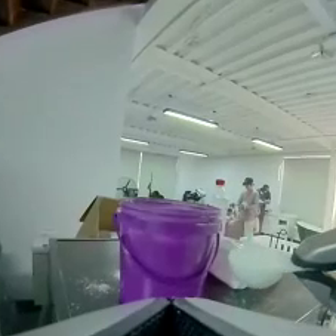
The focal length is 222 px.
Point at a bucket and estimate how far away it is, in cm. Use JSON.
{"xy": [168, 249], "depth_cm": 28.1}
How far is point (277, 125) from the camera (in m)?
4.196
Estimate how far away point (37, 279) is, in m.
0.978
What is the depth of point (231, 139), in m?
5.021
